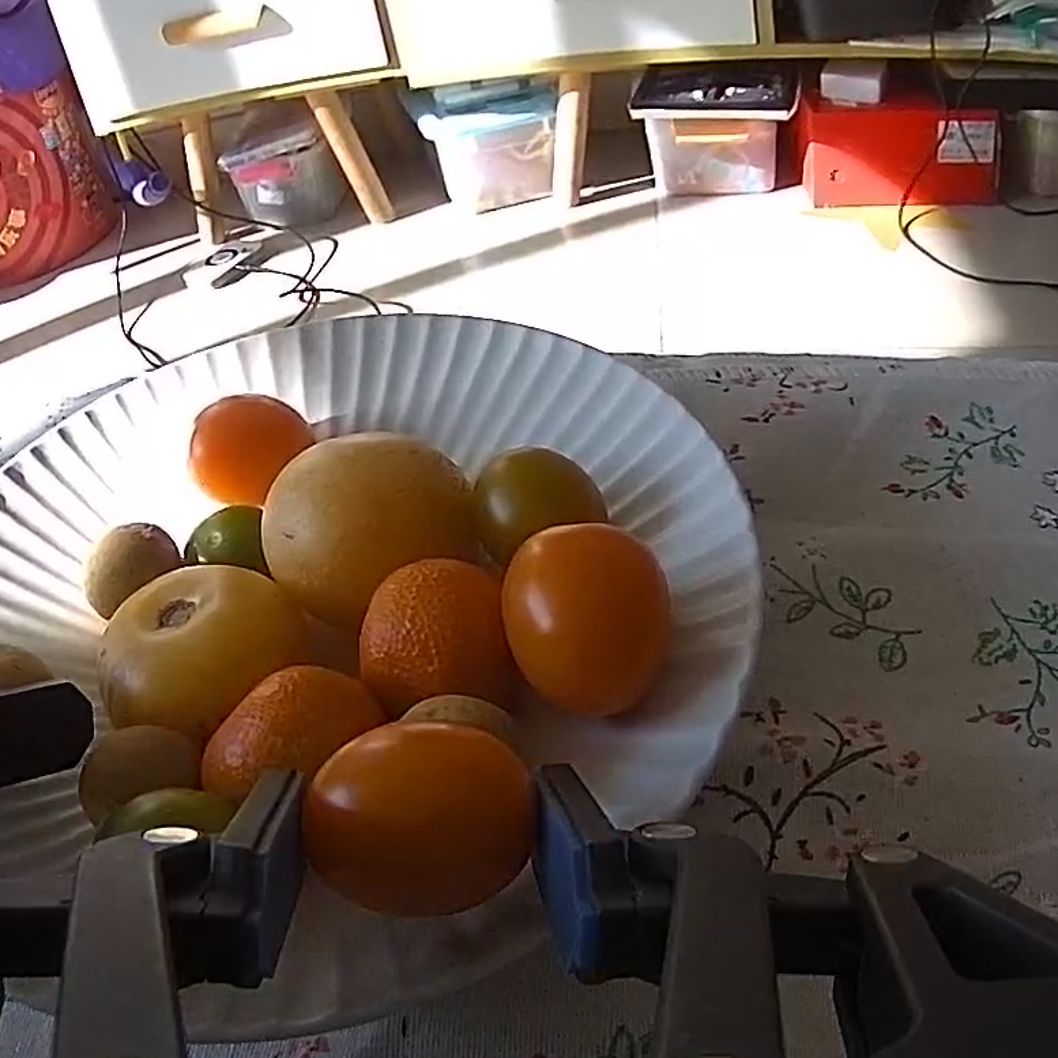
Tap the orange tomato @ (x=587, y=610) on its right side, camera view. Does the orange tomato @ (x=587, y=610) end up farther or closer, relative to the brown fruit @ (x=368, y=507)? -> closer
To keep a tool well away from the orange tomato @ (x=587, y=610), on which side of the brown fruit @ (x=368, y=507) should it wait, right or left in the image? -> left
